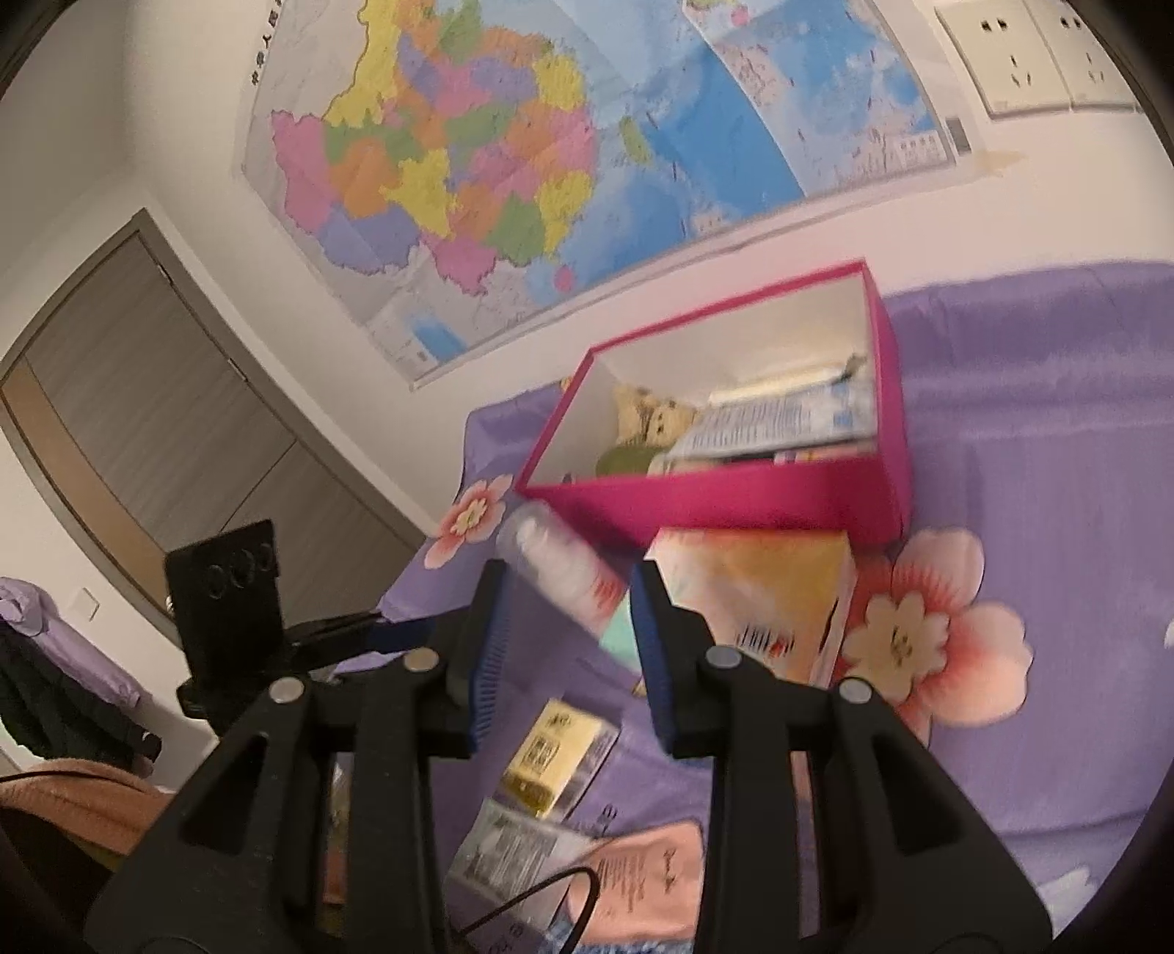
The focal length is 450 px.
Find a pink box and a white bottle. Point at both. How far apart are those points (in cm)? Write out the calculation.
Pink box: at (829, 316), depth: about 29.3 cm
White bottle: at (560, 564), depth: about 27.9 cm
Gap in the image plane: about 27.0 cm
Depth gap = 29.3 - 27.9 = 1.4 cm
Total distance = sqrt(gap in the image plane^2 + depth gap^2) = sqrt(27.0^2 + 1.4^2) = 27.0 cm
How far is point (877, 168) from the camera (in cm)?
21.7
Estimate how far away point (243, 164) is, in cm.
55.6
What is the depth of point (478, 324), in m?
0.610
